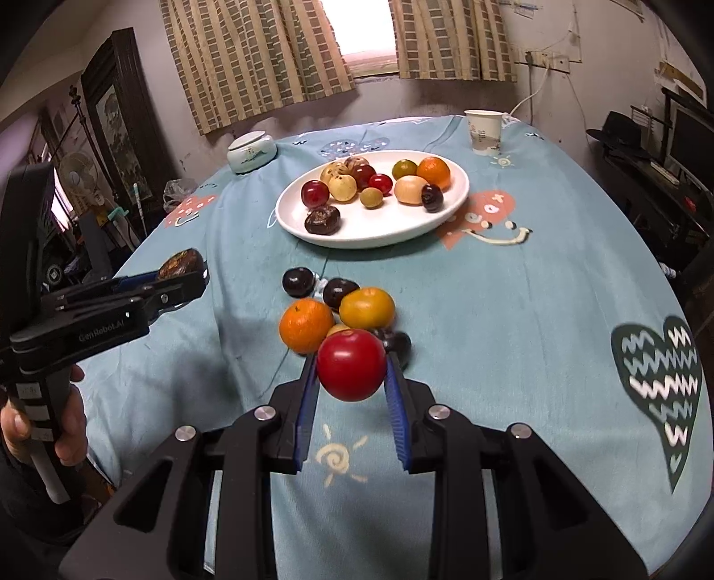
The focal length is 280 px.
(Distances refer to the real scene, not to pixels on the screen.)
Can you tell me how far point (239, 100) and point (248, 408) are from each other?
4.598 feet

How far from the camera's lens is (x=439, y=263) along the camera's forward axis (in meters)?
0.254

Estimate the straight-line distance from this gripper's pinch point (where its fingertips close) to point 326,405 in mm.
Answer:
73

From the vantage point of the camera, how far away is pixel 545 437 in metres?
0.124

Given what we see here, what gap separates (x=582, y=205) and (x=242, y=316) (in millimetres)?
439

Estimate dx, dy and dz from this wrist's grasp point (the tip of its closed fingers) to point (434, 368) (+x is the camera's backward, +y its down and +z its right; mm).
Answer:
(-55, 18, 57)

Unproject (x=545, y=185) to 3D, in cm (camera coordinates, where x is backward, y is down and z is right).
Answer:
(-30.4, -15.3, 27.6)

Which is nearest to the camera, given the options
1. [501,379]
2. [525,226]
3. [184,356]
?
[501,379]

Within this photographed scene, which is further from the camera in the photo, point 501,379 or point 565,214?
point 565,214

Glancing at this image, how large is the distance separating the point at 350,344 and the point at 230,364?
0.165 metres

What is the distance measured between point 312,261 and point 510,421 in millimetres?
245

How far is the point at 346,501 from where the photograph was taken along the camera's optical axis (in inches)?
5.18

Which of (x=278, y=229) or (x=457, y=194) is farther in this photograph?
(x=278, y=229)

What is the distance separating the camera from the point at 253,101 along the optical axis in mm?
1033

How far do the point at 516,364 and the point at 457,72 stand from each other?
3.368ft

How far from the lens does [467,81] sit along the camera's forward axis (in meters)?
0.822

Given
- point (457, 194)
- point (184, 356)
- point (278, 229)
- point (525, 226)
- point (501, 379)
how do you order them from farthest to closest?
point (278, 229) > point (457, 194) > point (525, 226) > point (184, 356) > point (501, 379)

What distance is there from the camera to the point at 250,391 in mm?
201

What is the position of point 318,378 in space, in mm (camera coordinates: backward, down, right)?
(-109, 36, -14)

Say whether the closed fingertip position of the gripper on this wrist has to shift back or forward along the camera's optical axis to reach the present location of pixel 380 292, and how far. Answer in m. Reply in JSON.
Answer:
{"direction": "forward", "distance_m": 0.077}

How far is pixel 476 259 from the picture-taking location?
24.6 cm

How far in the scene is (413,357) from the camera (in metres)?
0.195

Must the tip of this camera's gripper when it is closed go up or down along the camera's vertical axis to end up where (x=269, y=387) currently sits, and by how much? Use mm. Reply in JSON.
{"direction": "down", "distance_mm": 39}

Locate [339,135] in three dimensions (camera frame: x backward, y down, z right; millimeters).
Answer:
(-642, -412, -36)

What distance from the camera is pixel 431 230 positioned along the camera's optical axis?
29.0 centimetres

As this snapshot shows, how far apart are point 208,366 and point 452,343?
0.217 metres

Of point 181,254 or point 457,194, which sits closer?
point 181,254
